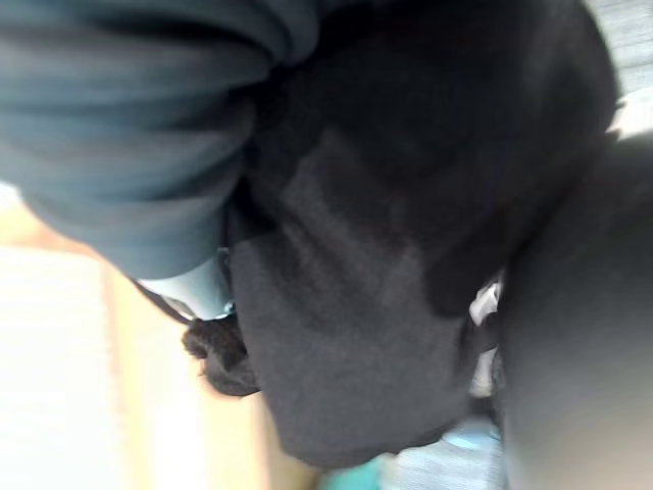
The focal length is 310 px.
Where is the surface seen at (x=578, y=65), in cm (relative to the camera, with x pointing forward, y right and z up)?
(7.1, 6.1, 4.5)

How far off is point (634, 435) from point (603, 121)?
0.240ft

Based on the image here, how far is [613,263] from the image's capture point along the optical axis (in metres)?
0.07

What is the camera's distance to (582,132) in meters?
0.07

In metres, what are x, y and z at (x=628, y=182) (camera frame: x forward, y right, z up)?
(0.067, 0.069, 0.017)

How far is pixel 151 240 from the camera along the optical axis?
63 millimetres

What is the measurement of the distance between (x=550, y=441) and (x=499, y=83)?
0.260ft

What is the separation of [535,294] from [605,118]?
4.8 cm

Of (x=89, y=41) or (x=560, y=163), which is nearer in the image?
(x=89, y=41)

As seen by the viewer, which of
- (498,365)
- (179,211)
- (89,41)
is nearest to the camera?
(89,41)

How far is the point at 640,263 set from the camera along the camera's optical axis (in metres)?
0.06

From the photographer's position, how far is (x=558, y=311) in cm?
7.4

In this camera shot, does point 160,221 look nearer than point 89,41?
No

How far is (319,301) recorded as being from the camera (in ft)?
0.26

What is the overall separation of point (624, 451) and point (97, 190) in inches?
4.50

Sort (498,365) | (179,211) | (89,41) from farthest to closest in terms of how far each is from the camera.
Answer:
(498,365) → (179,211) → (89,41)

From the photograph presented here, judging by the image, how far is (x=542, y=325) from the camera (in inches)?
3.09

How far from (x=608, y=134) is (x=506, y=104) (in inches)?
1.41

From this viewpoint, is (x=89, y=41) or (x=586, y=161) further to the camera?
(x=586, y=161)

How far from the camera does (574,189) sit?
77 mm

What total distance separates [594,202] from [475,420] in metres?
0.09

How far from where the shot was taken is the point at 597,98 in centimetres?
7.4

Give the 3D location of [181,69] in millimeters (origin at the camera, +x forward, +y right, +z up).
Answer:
(39, -18, 24)
